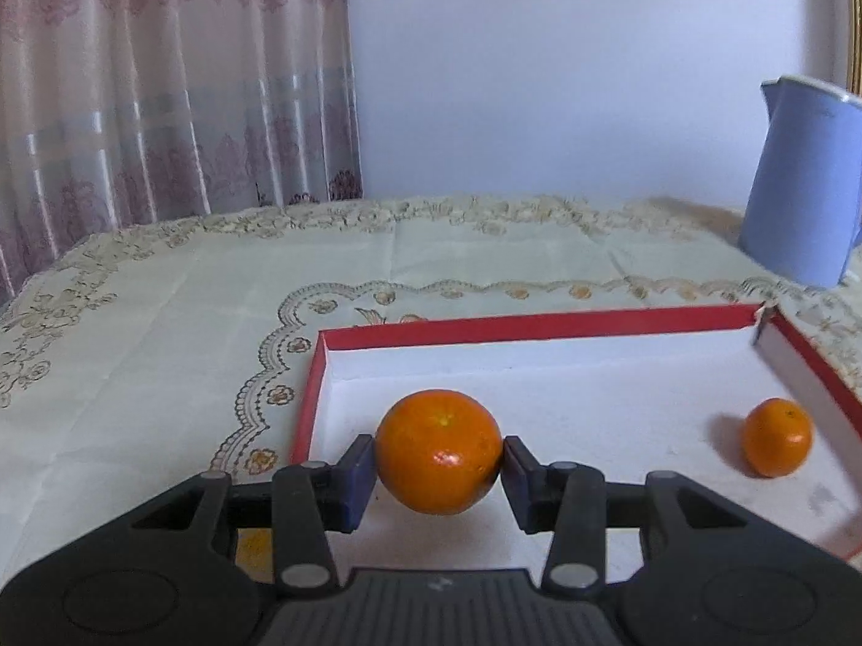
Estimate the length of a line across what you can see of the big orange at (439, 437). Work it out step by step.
True size ≈ 4.1 cm
Endpoints: (439, 389), (439, 515)
Apparent size = 515 - 389 = 126 px
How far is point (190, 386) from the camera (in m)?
0.259
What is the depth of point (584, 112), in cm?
92.2
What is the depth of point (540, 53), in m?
0.880
